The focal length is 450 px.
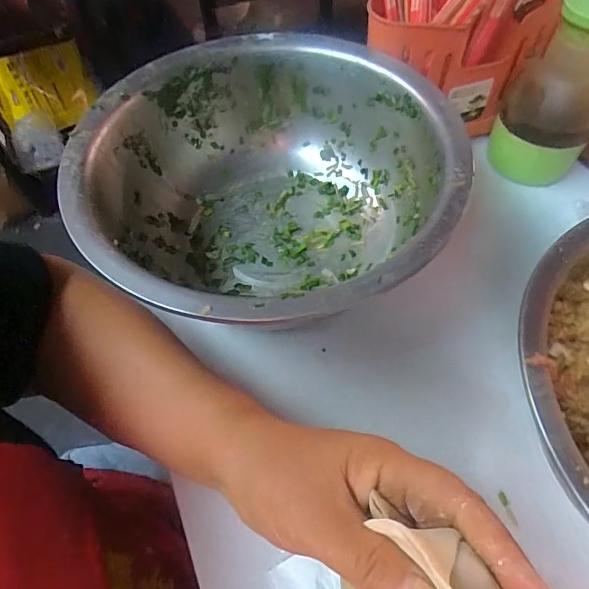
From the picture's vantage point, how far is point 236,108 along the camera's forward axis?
42.5cm

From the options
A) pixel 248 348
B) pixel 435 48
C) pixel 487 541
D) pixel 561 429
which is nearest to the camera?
pixel 487 541

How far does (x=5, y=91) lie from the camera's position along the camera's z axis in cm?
138.2

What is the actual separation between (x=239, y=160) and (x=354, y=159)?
0.370 feet

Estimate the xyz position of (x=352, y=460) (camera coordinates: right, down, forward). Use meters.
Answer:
(0.026, 0.073, 0.200)

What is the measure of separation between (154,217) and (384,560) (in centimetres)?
32.4

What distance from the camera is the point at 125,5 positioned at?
1062 millimetres

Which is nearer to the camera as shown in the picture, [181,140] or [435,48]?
[435,48]

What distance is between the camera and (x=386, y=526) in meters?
0.17

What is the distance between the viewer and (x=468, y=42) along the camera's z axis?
37.2 centimetres

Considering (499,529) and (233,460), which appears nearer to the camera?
(499,529)

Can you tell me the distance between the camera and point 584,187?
1.447ft

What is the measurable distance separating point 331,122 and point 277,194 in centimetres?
8.4

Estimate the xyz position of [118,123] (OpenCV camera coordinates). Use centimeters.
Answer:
(-13.7, -13.4, 35.7)

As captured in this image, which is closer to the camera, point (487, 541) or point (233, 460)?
point (487, 541)

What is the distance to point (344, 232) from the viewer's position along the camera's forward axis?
40.8cm

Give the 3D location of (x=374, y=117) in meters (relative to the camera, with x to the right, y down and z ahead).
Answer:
(0.071, -0.156, 0.395)

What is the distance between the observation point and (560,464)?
0.21 metres

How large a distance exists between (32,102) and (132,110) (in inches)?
49.92

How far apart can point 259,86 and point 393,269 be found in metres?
0.25

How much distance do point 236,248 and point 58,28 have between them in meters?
1.08

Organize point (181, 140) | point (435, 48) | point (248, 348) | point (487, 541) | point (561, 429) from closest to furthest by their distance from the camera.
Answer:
point (487, 541)
point (561, 429)
point (248, 348)
point (435, 48)
point (181, 140)

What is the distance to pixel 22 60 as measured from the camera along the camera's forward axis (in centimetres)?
132.8
